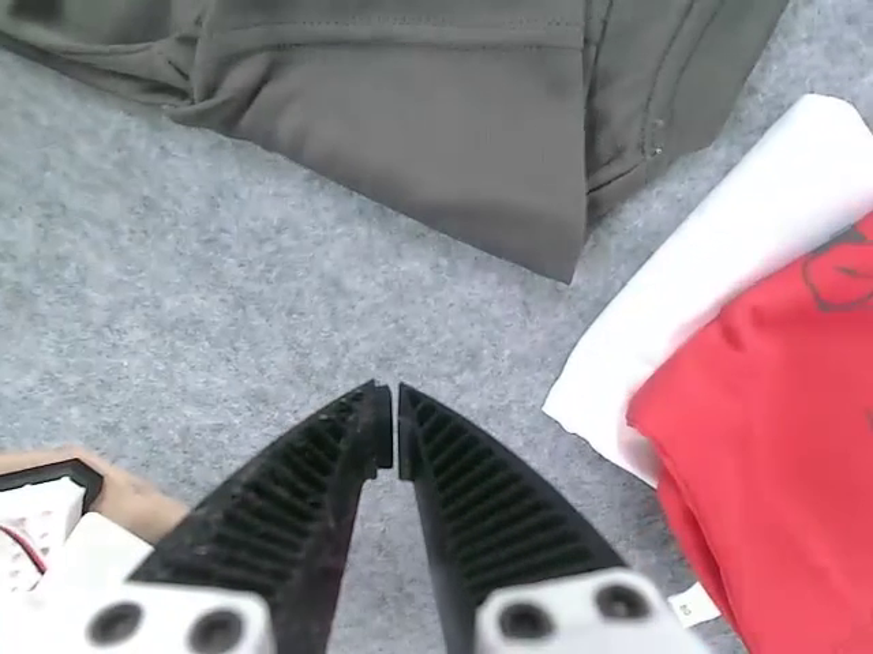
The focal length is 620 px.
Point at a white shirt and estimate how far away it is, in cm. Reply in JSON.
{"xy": [708, 300], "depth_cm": 22.1}
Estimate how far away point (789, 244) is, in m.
0.22
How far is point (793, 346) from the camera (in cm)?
21.8
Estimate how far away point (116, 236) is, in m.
0.22
